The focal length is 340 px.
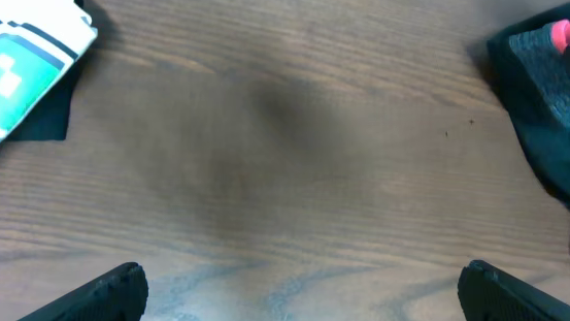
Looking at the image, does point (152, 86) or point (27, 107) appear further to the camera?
point (152, 86)

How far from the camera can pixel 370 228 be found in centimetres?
31.8

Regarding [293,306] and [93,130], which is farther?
[93,130]

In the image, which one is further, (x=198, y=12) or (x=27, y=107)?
(x=198, y=12)

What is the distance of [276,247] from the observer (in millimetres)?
302

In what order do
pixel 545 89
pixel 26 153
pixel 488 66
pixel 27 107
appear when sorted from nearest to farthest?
pixel 27 107
pixel 26 153
pixel 545 89
pixel 488 66

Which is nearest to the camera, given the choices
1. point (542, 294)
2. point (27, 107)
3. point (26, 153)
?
point (542, 294)

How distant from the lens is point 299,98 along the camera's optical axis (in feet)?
1.15

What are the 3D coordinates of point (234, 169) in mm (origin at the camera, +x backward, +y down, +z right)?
(-318, 9, -47)

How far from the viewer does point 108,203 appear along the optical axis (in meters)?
0.30

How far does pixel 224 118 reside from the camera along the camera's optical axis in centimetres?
33.2

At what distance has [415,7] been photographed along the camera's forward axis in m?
0.41

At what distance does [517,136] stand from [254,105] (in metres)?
0.30

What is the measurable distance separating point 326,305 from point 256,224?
94mm

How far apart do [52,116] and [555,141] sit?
0.51 meters

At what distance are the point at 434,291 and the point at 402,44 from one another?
10.75 inches

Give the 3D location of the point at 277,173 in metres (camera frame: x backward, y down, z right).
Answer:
(-0.323, 0.013, -0.006)

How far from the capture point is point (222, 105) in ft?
1.10

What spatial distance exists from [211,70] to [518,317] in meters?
0.33

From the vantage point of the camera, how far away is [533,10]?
0.43 meters

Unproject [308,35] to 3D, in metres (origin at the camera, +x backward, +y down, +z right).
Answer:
(-0.374, -0.140, 0.027)

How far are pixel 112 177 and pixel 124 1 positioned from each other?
189mm

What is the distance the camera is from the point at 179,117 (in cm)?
32.7
